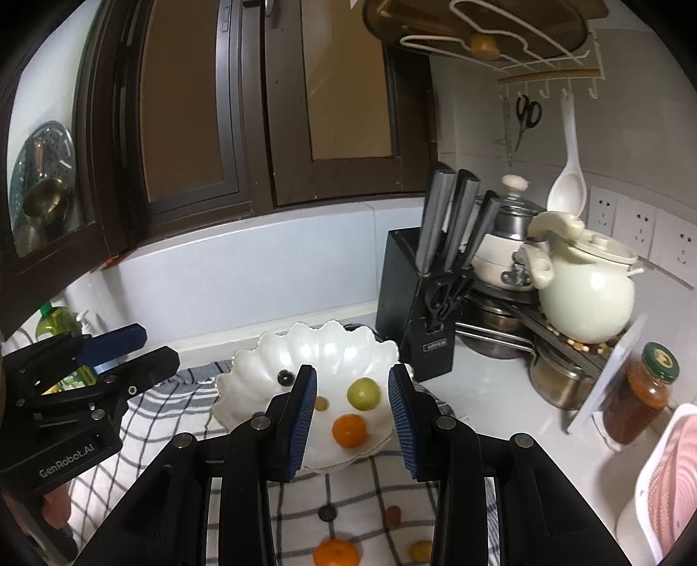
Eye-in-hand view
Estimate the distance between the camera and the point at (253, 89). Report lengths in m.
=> 0.358 m
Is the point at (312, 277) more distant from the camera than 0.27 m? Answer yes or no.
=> yes
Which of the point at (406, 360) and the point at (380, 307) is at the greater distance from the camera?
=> the point at (380, 307)
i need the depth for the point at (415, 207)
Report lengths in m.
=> 0.491 m
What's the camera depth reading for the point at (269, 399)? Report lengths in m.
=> 0.392 m
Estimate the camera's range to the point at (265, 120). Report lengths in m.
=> 0.400 m
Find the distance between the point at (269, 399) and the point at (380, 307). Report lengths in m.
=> 0.250 m
